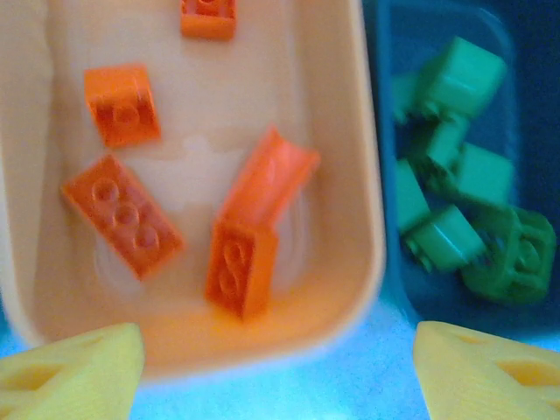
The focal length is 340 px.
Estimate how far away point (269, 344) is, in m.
0.161
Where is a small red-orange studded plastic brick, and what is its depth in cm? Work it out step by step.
Position in the image: (243, 248)
Endpoints: (233, 312), (247, 225)
Apparent size = sqrt((247 - 233)^2 + (312 - 225)^2) = 88 px
Actual size ≈ 4.8 cm
Distance from the camera = focal length * actual size / apparent size = 340 * 4.8 / 88 = 18.5 cm
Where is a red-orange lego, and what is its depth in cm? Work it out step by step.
Position in the image: (111, 199)
Endpoints: (85, 170), (165, 261)
Apparent size = sqrt((165 - 85)^2 + (261 - 170)^2) = 121 px
Actual size ≈ 6.4 cm
Distance from the camera = focal length * actual size / apparent size = 340 * 6.4 / 121 = 18.0 cm
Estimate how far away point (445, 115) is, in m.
0.207
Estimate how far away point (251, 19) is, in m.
0.219
